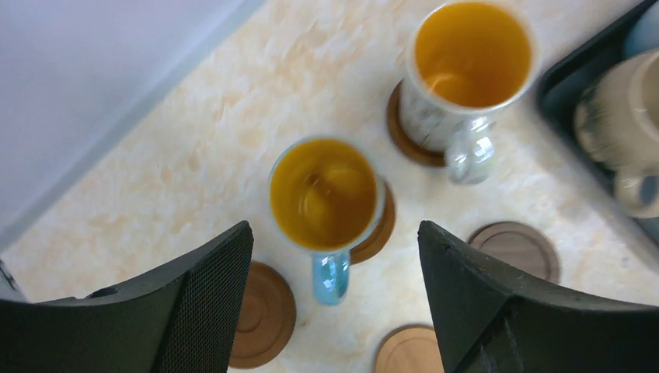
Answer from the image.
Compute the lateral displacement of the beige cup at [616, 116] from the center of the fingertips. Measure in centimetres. For the beige cup at [616, 116]: 22.2 cm right.
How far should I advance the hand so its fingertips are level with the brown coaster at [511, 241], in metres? Roughly 0.089 m ahead of the tips.
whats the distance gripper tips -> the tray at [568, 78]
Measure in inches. approx 13.3 in
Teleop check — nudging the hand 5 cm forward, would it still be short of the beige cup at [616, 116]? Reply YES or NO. YES
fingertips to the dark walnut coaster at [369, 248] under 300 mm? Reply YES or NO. YES
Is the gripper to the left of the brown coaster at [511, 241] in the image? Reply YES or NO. YES
